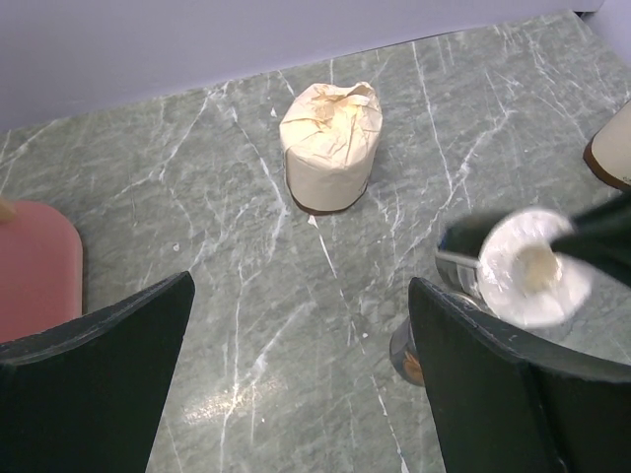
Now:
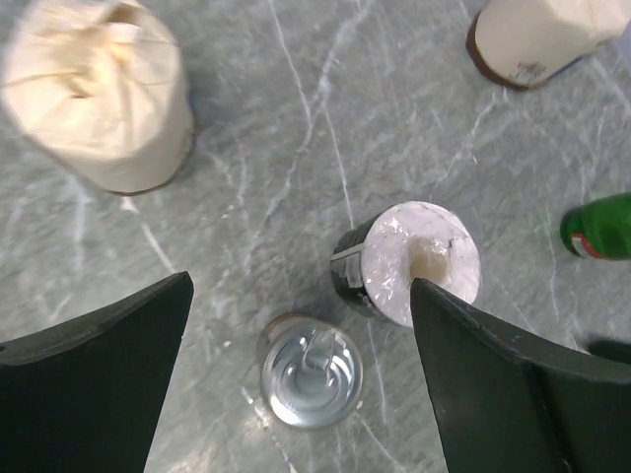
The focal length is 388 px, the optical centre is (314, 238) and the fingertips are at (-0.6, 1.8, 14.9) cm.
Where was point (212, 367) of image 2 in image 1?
[350, 350]
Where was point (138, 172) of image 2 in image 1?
[336, 189]
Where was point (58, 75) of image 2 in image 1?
[314, 120]
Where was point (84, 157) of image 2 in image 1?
[317, 165]
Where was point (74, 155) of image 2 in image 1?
[311, 163]
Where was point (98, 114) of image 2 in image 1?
[334, 140]
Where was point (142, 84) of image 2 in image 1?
[362, 129]
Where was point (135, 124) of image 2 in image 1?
[352, 150]
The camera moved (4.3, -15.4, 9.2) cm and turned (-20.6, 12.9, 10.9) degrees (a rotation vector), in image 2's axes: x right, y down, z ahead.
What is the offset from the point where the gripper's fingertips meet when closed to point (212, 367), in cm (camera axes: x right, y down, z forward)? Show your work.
Same point in image 1: (350, 350)
Lens distortion: small
With the camera's turn undone = (350, 350) rotated by (20.6, -12.9, -10.9) degrees = (269, 208)
Disparity in y = 208 - 367 = -159 px
Pixels from centre = 208 - 238 = -30 px
Depth = (focal length · move down - pixels from centre · move ahead) / disparity = (388 · (-15.4) - (-30) · 9.2) / (-159) = (-5975.2 - (-276)) / (-159) = -5699.2 / (-159) = 35.8 cm
Right of the camera = (x - centre x) · depth / focal length = (212 - 314) · 35.8 / 388 = -9.4 cm
Down from the camera = (y - centre y) · depth / focal length = (367 - 238) · 35.8 / 388 = 11.9 cm
From the fingertips = (right, down, depth) - fingertips = (-9.4, 11.9, 35.8) - (-0.6, 1.8, 14.9) = (-8.8, 10.1, 20.9) cm
Between the fingers? no
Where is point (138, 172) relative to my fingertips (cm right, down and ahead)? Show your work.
Same point in image 1: (336, 189)
Lens distortion: small
With the camera's turn undone = (336, 189) rotated by (20.6, -12.9, -10.9) degrees = (219, 37)
Disparity in y = 37 - 172 = -135 px
Pixels from centre = 37 - 238 = -201 px
Depth = (focal length · move down - pixels from centre · move ahead) / disparity = (388 · (-15.4) - (-201) · 9.2) / (-135) = (-5975.2 - (-1849.2)) / (-135) = -4126 / (-135) = 30.6 cm
Right of the camera ≈ -14.0 cm
Down from the camera ≈ -5.3 cm
From the fingertips = (right, down, depth) - fingertips = (-14.0, -5.3, 30.6) - (-0.6, 1.8, 14.9) = (-13.4, -7.1, 15.7) cm
Between the fingers? no
